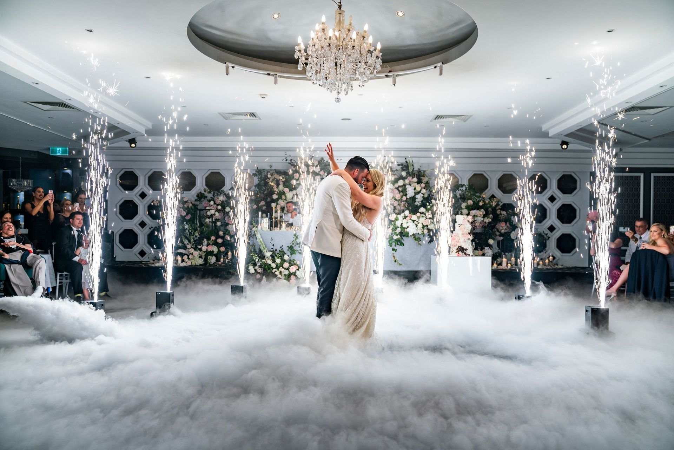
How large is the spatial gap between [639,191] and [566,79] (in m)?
5.75

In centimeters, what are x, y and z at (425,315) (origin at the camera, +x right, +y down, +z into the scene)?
(93, 96, 486)

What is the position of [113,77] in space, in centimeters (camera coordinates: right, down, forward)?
(-249, -165, 514)

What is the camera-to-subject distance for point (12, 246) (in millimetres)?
5512

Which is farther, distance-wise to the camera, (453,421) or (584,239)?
(584,239)

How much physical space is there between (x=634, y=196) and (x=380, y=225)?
19.5 feet

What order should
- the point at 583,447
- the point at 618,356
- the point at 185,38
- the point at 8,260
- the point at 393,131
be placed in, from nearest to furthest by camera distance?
the point at 583,447 < the point at 618,356 < the point at 185,38 < the point at 8,260 < the point at 393,131

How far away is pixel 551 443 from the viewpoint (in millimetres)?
2166

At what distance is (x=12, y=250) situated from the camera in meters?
5.57

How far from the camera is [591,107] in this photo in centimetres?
600

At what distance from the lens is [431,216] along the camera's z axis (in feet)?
25.9

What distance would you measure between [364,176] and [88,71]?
137 inches

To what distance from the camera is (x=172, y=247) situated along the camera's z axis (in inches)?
204

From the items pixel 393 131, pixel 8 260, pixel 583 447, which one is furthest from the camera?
pixel 393 131

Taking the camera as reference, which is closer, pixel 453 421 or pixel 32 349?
pixel 453 421

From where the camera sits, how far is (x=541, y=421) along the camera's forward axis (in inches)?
93.0

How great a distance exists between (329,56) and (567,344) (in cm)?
308

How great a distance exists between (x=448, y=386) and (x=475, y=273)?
3.99 m

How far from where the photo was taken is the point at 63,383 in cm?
268

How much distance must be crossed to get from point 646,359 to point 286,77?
13.9 feet

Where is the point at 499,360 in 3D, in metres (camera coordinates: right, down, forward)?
(1.19, 0.99, 3.36)

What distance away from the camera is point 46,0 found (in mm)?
3385
